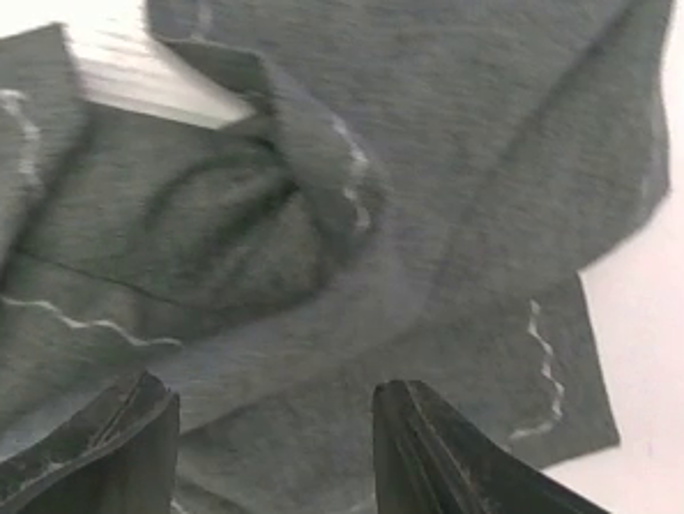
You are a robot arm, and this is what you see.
real distance the spot at <551, 222> to the spot at <114, 42>	6.7 inches
3D distance between the spot at <81, 349> and the spot at <231, 104>	4.0 inches
the spot at <231, 104> z distance from camera	12.9 inches
depth of the spot at <586, 201>	13.5 inches
measured depth of the spot at <114, 42>	12.4 inches
